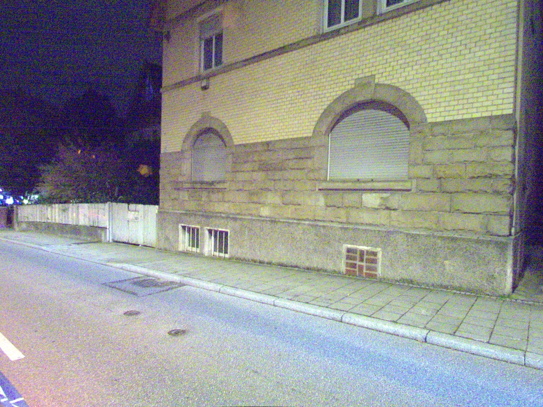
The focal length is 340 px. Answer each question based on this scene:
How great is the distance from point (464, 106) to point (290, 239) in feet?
13.1

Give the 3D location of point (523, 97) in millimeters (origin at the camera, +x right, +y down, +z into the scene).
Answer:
(3819, -1563, 5292)

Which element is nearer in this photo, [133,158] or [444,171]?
[444,171]

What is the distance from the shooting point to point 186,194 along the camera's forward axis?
991cm

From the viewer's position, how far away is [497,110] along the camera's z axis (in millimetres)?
5197

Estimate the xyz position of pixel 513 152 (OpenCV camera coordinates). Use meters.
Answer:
(3.52, -0.72, 5.08)

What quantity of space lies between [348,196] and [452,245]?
1.96 meters

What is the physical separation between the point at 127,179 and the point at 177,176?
937 cm

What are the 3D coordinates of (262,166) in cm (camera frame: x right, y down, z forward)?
(-22, -86, 803)

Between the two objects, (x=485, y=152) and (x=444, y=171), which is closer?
(x=485, y=152)

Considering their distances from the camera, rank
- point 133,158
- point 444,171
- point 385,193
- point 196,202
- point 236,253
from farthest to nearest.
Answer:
point 133,158
point 196,202
point 236,253
point 385,193
point 444,171

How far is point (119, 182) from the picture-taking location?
1727 cm

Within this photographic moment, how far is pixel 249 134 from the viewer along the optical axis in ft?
27.4

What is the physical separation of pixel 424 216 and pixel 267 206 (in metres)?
3.40

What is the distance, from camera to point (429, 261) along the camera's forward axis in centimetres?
569

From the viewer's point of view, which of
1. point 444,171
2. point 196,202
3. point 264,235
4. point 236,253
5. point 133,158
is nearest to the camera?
point 444,171

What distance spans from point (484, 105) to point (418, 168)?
1.27 meters

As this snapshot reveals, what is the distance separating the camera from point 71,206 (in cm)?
1525

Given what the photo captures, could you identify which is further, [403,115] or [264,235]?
[264,235]

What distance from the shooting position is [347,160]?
695 cm

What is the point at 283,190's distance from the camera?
304 inches

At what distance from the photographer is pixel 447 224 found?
5562 mm

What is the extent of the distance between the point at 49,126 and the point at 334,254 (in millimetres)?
30258
